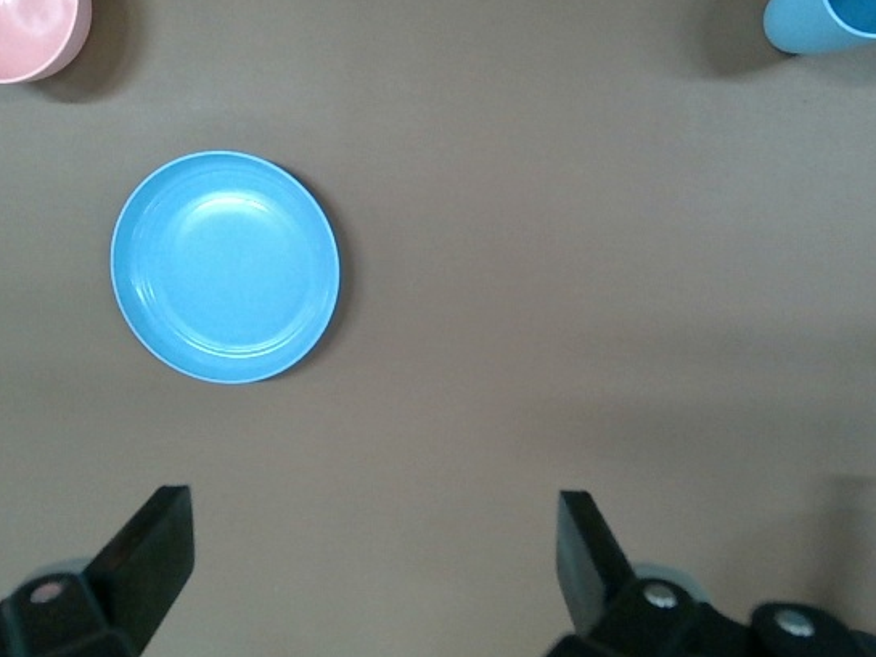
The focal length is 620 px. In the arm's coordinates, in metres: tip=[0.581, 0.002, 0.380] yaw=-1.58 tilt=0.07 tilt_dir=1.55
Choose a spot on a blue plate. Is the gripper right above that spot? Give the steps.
Blue plate: at (222, 248)
Where the gripper would land: (436, 297)
Gap right in the picture ≈ -0.185 m
Gap up in the picture ≈ 0.045 m
Picture right, in the arm's axes = (cos(yaw), sin(yaw)) = (cos(-1.58), sin(-1.58)) = (-0.009, -1.000)
Picture up, in the arm's axes = (-sin(yaw), cos(yaw)) = (1.000, -0.009)
Move = gap right · picture right + gap up · picture up = -0.185 · (-0.009, -1.000) + 0.045 · (1.000, -0.009) = (0.047, 0.185) m
Goal = tip + move = (0.581, 0.002) + (0.047, 0.185) = (0.628, 0.187) m
Length of the move = √(0.047² + 0.185²) = 0.191 m
Lined up (within 0.02 m)? 0.191 ≥ 0.02, so no
